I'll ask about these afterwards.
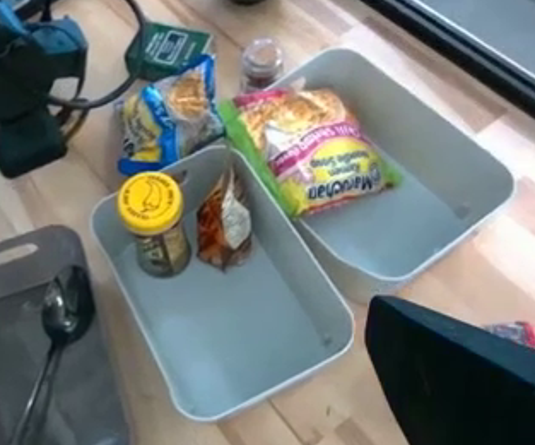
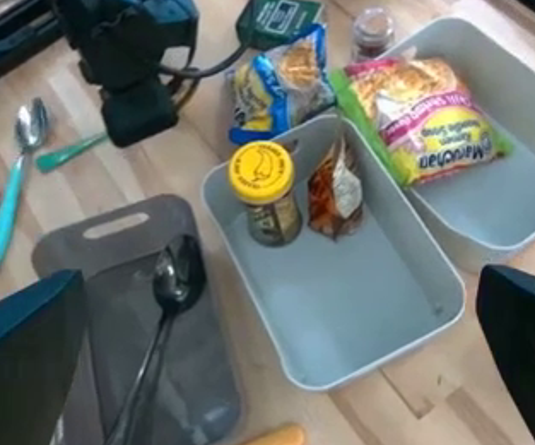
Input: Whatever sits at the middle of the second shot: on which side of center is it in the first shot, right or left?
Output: Left.
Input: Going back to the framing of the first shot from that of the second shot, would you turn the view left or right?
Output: Right.
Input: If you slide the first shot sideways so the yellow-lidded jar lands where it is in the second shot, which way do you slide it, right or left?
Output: Right.
